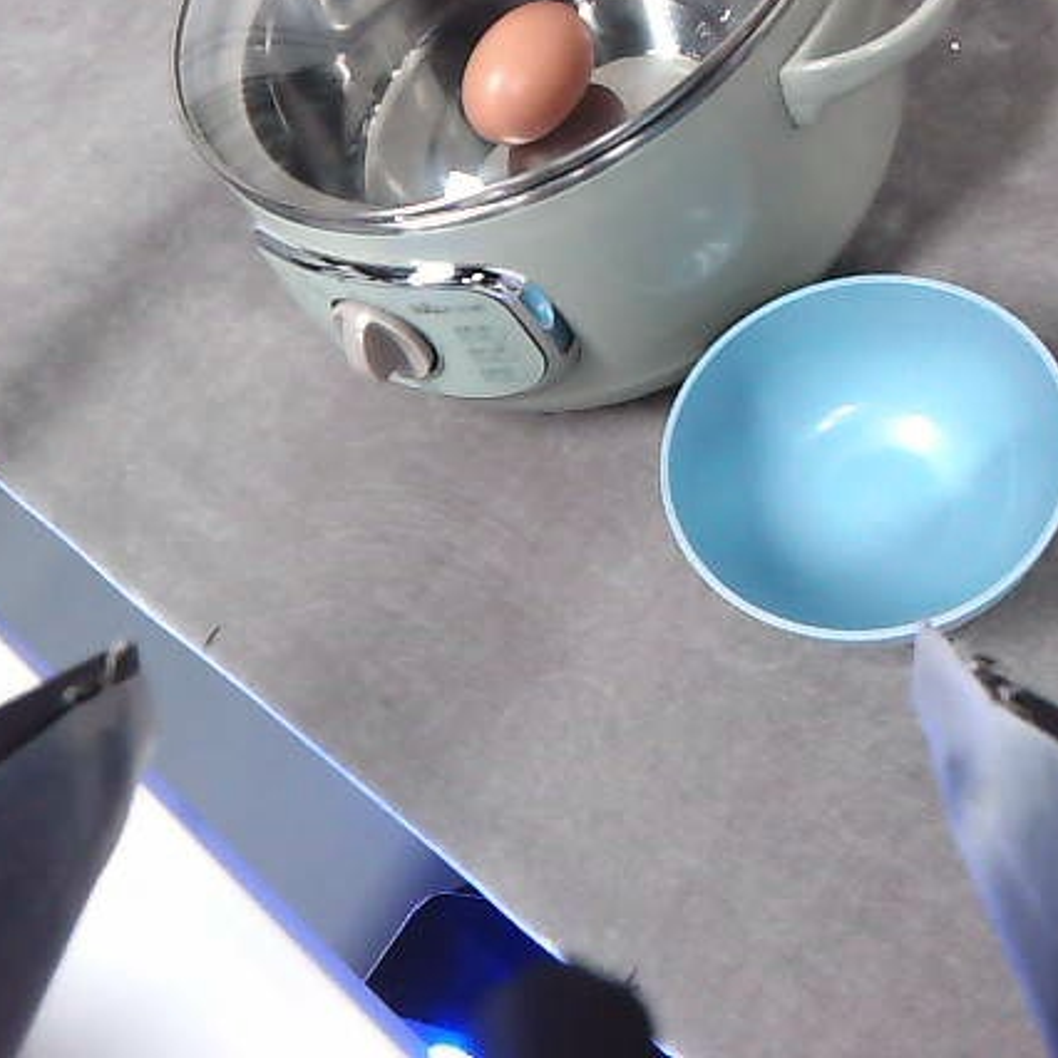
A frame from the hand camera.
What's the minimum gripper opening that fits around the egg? 5.8 cm
